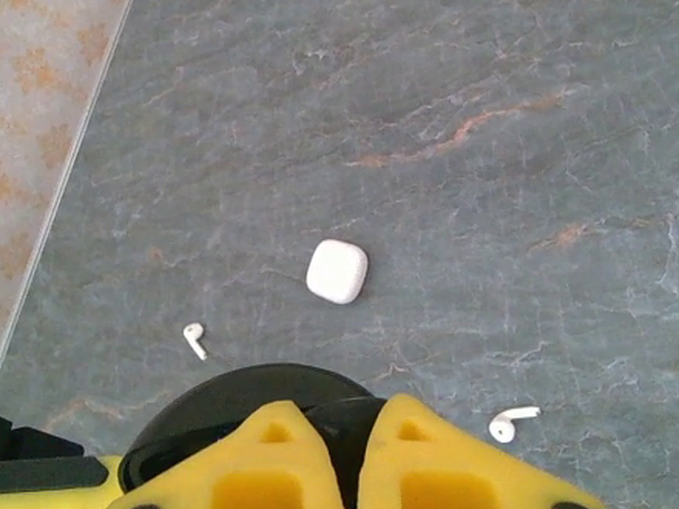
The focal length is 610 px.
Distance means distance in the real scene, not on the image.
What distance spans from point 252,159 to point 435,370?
0.837ft

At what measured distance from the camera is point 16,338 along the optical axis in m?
0.660

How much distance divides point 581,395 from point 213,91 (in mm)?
430

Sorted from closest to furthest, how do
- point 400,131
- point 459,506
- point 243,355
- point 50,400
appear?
point 459,506 → point 400,131 → point 243,355 → point 50,400

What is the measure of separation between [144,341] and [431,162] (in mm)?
311

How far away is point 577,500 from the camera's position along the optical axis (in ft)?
0.214

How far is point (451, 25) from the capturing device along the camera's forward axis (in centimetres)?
47.4

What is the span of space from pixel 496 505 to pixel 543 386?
341mm

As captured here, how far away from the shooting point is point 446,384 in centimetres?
41.7

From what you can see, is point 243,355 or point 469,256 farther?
point 243,355

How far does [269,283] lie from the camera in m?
0.509

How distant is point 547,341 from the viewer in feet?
1.280

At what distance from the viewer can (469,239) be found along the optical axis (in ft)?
1.411

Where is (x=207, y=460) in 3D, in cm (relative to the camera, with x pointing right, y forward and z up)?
(-1.6, 7.5, -2.5)

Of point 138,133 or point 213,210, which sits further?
point 138,133

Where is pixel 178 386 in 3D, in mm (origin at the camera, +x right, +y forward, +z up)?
(-139, 534, -113)

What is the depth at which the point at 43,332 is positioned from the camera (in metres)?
0.639

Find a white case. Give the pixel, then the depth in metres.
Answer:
[335,270], 0.455 metres
